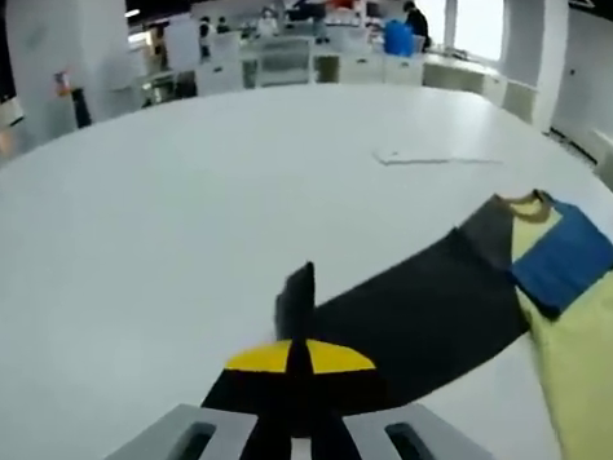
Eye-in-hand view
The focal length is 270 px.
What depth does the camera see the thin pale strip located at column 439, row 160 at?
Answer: approx. 43 centimeters
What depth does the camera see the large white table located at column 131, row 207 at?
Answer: approx. 35 centimeters
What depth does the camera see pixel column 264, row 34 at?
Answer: approx. 464 centimeters
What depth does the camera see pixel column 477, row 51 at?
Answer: approx. 375 centimeters
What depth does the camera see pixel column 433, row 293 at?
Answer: approx. 23 centimeters
